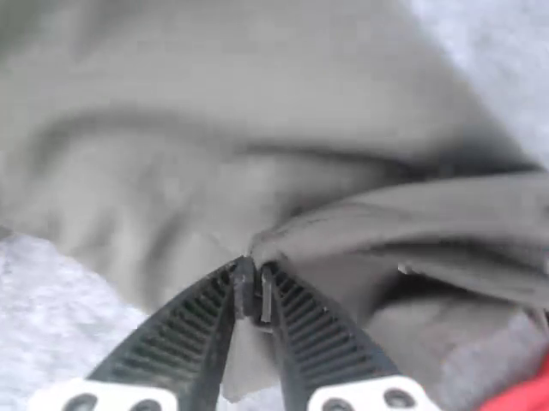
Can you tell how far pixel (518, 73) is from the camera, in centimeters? About 15.7 cm.
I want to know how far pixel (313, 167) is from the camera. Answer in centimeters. Looks like 14.9 cm.
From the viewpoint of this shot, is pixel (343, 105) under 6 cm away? no
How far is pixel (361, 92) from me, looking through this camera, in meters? 0.141 m or so.
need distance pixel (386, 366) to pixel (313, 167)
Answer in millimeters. Best guess: 82 mm.
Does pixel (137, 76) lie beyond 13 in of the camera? no
